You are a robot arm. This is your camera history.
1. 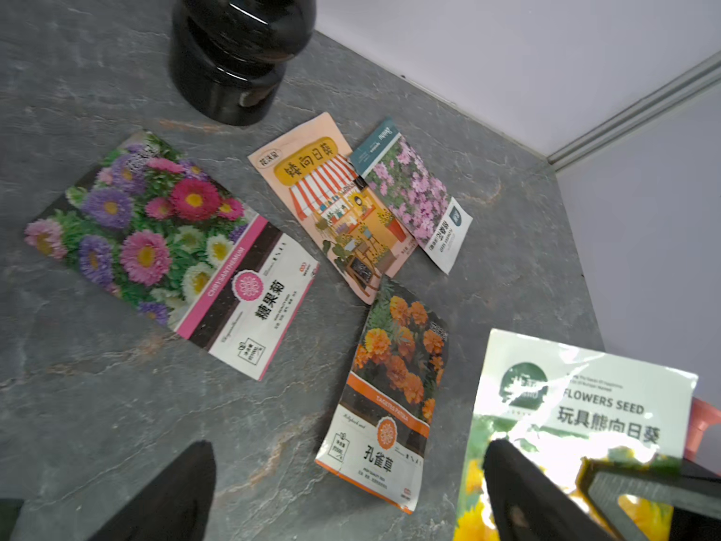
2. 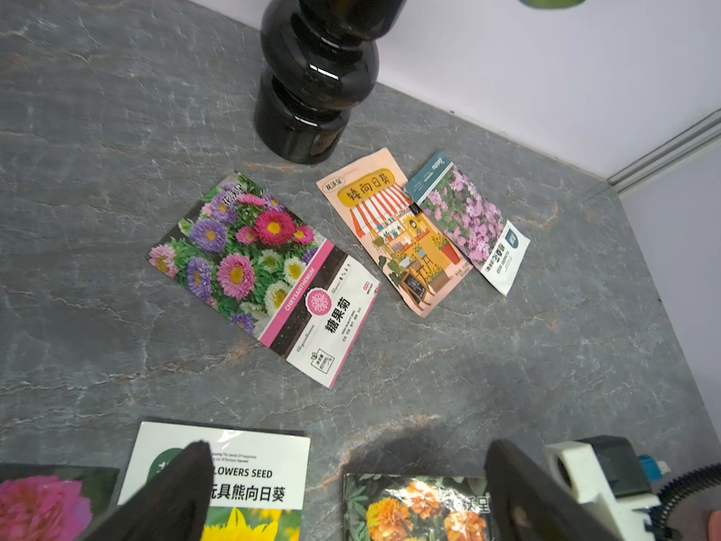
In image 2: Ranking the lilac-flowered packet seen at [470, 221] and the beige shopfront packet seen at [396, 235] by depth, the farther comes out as the lilac-flowered packet.
